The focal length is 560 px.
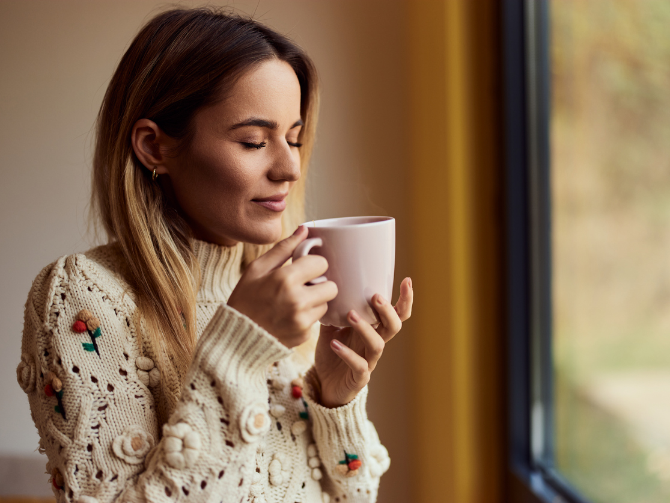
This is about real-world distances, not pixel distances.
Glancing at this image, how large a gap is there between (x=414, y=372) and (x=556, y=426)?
40 cm

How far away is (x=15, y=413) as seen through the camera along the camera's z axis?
1.41 meters

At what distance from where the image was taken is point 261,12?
4.65ft

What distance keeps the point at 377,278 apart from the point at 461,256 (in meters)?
0.78

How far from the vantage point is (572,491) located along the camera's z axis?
1197 mm

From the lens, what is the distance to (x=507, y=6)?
4.22 ft

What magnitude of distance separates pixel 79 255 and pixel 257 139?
27 cm

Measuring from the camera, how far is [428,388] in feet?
4.98

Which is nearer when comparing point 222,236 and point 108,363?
point 108,363

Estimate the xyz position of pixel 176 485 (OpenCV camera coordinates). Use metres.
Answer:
(-0.17, 0.24, 0.58)

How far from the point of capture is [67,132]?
140 centimetres

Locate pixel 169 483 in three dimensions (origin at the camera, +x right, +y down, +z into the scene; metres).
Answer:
(-0.18, 0.24, 0.59)

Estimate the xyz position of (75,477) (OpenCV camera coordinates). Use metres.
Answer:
(-0.29, 0.25, 0.61)

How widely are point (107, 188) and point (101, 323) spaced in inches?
8.9

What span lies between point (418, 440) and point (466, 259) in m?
0.58

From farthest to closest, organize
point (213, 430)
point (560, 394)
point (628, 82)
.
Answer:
point (560, 394) > point (628, 82) > point (213, 430)

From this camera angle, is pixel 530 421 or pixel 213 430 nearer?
pixel 213 430

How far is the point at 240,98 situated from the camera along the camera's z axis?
2.38 feet

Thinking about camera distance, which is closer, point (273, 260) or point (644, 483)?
point (273, 260)

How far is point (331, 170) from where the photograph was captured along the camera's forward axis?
5.04 feet

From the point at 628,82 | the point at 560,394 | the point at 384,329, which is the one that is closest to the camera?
the point at 384,329

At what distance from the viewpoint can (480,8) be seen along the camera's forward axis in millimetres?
1335

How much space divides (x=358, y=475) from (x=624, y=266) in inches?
27.1
